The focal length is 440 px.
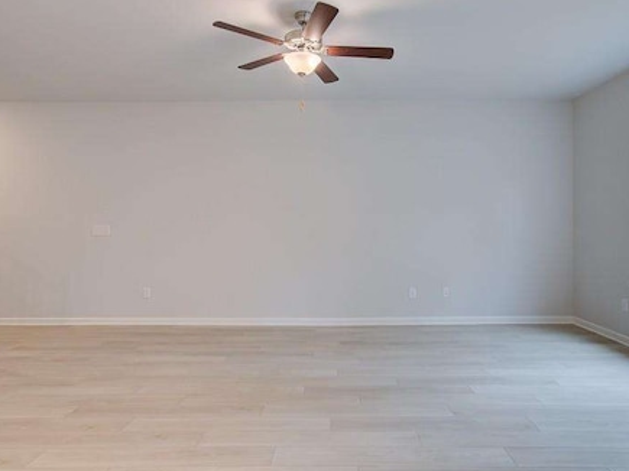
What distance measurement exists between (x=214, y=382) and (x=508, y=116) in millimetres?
4556

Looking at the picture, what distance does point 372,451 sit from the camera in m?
2.35

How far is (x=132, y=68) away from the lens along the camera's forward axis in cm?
443

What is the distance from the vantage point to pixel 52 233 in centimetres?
567

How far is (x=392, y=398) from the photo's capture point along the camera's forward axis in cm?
309

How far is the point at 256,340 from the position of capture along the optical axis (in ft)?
15.7

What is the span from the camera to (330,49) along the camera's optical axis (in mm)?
3112

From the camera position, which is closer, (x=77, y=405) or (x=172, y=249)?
(x=77, y=405)

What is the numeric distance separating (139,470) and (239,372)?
4.96ft

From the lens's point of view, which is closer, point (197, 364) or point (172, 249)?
point (197, 364)

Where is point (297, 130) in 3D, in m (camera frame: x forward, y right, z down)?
(5.54, -0.21, -1.31)

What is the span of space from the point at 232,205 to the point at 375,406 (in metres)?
3.36

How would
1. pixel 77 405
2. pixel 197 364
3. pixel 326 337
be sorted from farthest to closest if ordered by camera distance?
1. pixel 326 337
2. pixel 197 364
3. pixel 77 405

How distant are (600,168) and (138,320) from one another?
18.8 feet

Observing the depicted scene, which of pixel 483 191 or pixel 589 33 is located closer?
pixel 589 33

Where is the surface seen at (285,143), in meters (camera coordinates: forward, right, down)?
(5.54, -0.36, -1.15)

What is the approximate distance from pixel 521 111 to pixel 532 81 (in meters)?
0.73

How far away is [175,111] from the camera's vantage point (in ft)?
18.4

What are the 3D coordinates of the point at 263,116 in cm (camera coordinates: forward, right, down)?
(555, -63, -150)

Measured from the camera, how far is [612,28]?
11.2 feet

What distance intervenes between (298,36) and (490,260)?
3708 mm

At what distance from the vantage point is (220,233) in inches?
220

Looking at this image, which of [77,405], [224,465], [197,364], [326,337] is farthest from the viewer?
[326,337]
